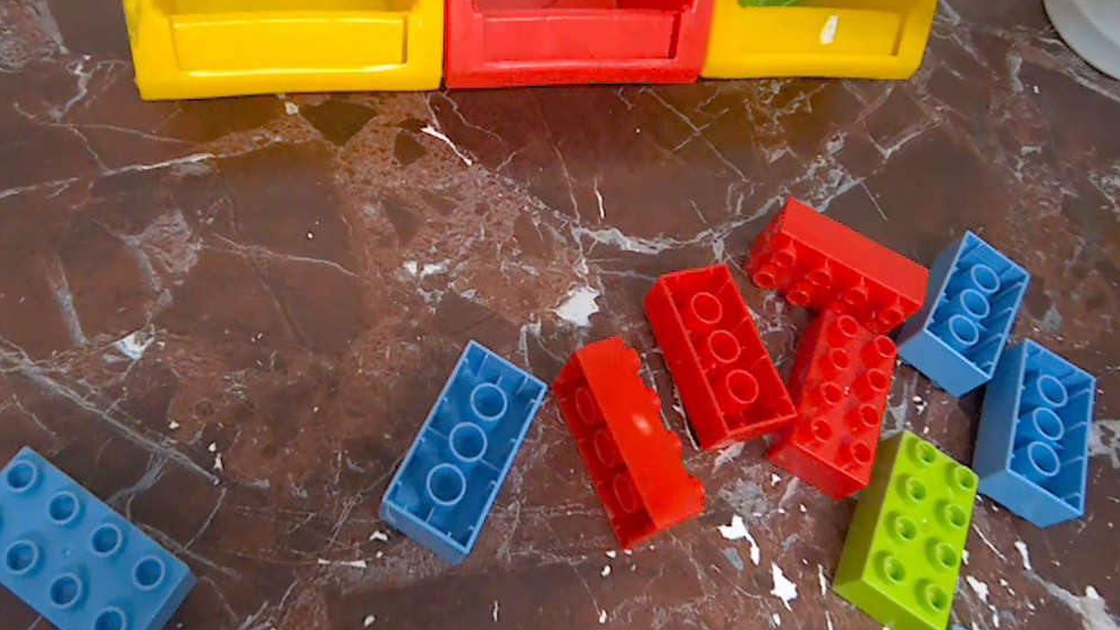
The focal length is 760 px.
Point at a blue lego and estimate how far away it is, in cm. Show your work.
Location: (1040, 400)
Edges: (1026, 519), (1040, 346)
Span in pixels = sqrt((1040 - 1026)^2 + (519 - 346)^2) = 174 px
Physical span: about 7.2 cm
Distance = focal length * physical span / span in pixels = 760 * 7.2 / 174 = 31.4 cm
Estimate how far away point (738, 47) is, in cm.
34.5
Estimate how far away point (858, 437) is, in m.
0.293
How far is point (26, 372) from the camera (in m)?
0.264
